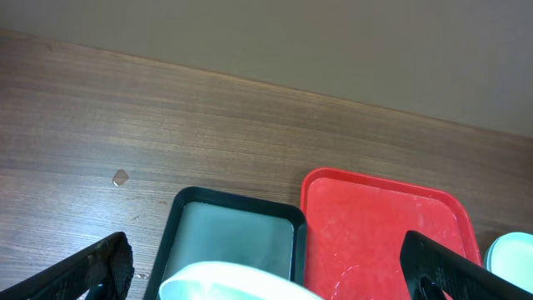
Operator: Measured only along the gripper's pointing direction, how far away from the fingertips is the small chip at column 121, row 177? (in centimeters) Digits only.
Robot: 27.8
Operator: Is the small chip at column 121, row 177 further left than the gripper is? Return a boolean.
Robot: true
